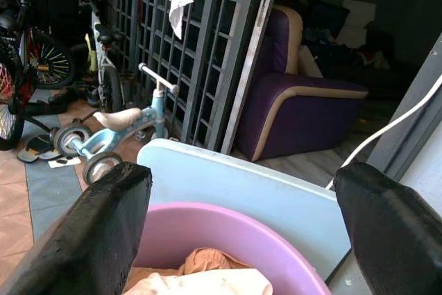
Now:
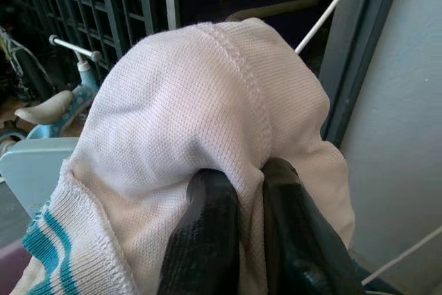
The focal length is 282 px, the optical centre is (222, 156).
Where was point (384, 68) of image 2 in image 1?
[425, 166]
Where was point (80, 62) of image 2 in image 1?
[157, 89]
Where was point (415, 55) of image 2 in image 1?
out of view
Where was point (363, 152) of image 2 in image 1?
hidden
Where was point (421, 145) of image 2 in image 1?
out of view
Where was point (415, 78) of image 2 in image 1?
out of view
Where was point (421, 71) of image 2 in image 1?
out of view
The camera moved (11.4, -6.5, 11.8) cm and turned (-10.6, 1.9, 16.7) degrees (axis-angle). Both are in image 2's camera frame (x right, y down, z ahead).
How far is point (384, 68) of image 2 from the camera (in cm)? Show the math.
In image 1: (425, 166)
Lens distortion: small
Corrected for the turn = (425, 166) rotated by (10.6, -1.9, -16.7) degrees = (404, 56)
Shift in x = 404 - 384 = 20 px
Pixels from centre = 404 - 222 = 182 px
Depth = (focal length * move right - pixels from centre * move ahead) / shift = (282 * 11.4 - 182 * 11.8) / 20 = (3214.8 - 2147.6) / 20 = 1067.2 / 20 = 53.4 cm
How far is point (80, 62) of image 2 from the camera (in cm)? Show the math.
In image 1: (157, 89)
Lens distortion: small
Corrected for the turn = (157, 89) rotated by (10.6, -1.9, -16.7) degrees = (118, 56)
Shift in x = 118 - 80 = 38 px
Pixels from centre = 118 - 222 = -104 px
Depth = (focal length * move right - pixels from centre * move ahead) / shift = (282 * 11.4 - (-104) * 11.8) / 38 = (3214.8 - (-1227.2)) / 38 = 4442 / 38 = 116.9 cm
